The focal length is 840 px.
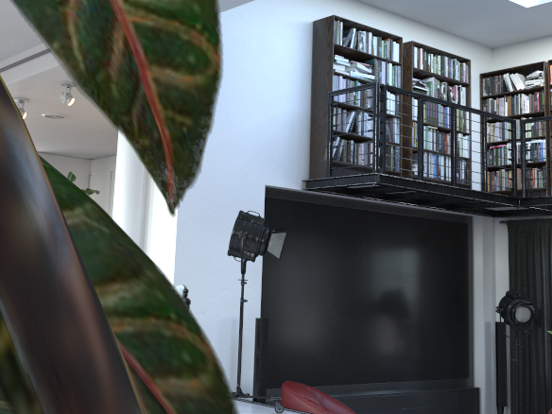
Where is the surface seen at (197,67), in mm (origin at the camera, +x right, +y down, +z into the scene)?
(-82, -145, 861)

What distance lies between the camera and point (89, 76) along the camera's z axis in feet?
3.05

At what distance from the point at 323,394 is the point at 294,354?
69 cm

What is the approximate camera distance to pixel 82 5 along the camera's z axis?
35.0 inches

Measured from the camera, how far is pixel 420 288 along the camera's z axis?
30.9 feet

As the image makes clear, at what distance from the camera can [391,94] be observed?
8653mm

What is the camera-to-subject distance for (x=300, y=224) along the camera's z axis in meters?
8.25

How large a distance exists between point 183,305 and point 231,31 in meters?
7.29

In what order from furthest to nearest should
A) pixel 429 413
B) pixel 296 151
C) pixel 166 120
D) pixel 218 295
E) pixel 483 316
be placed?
pixel 483 316
pixel 429 413
pixel 296 151
pixel 218 295
pixel 166 120

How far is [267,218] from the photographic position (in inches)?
314

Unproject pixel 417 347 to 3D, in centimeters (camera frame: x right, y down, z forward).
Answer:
(152, 150, 931)

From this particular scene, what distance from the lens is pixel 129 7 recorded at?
2.80 feet

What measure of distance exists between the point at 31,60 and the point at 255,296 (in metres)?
3.37

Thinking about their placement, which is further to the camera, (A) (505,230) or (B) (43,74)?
(A) (505,230)

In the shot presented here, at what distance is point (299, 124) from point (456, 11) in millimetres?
2365

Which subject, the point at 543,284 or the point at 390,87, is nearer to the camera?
the point at 390,87

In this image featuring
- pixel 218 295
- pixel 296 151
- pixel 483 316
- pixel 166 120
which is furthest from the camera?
pixel 483 316

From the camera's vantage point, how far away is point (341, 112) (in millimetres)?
8212

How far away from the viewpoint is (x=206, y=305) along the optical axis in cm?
731

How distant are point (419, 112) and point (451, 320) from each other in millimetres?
2886

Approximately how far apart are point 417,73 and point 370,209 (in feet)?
5.19

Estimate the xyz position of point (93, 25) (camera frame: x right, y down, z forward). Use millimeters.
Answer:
(-201, -198, 898)

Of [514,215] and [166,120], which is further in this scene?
[514,215]
